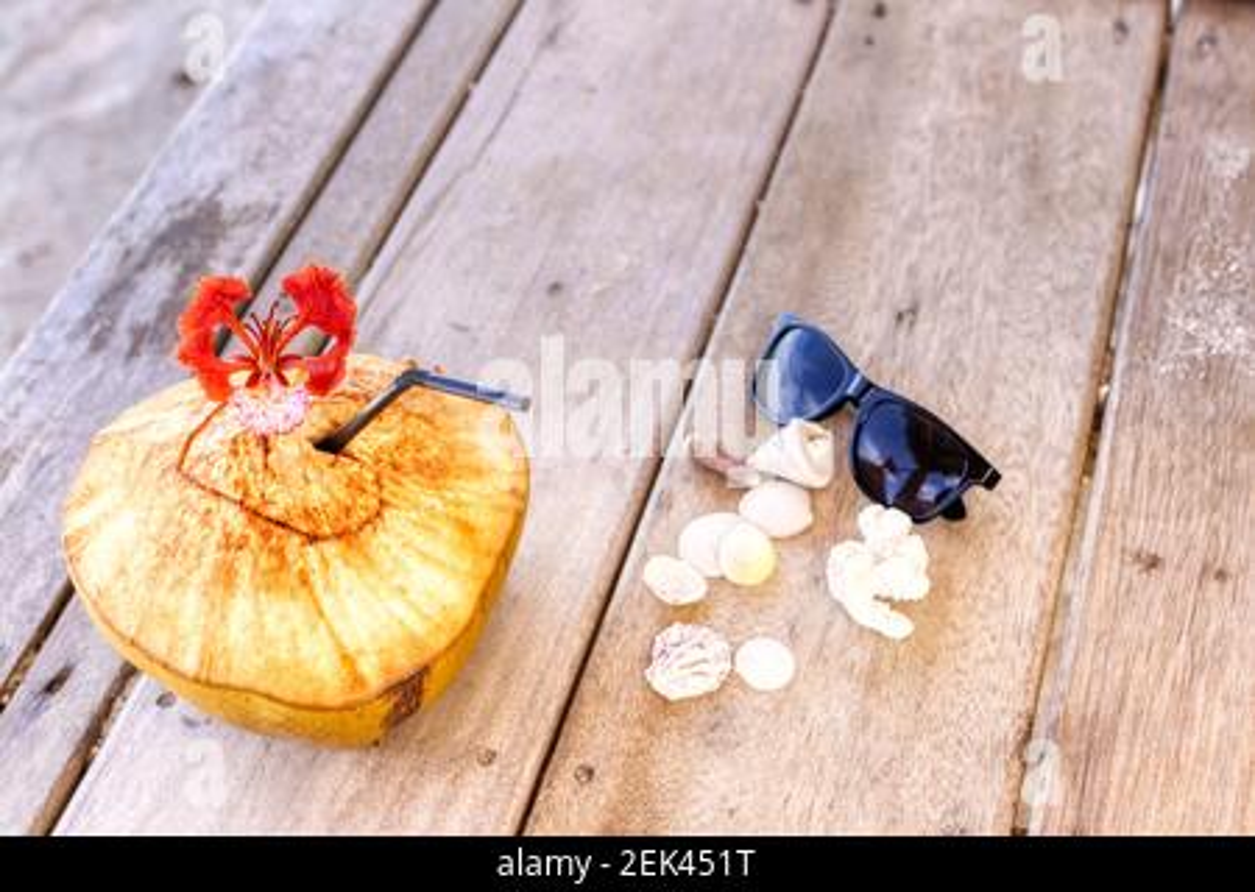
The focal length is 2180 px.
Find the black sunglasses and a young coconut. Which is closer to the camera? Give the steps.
Black sunglasses: pixel (879, 427), depth ≈ 107.1 cm
Young coconut: pixel (294, 525), depth ≈ 91.1 cm
Depths: 91.1 < 107.1
Closer: young coconut
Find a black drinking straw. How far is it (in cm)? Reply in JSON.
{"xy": [416, 383], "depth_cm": 92.4}
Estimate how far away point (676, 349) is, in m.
1.13
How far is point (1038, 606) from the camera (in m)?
1.03
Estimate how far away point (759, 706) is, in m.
1.00
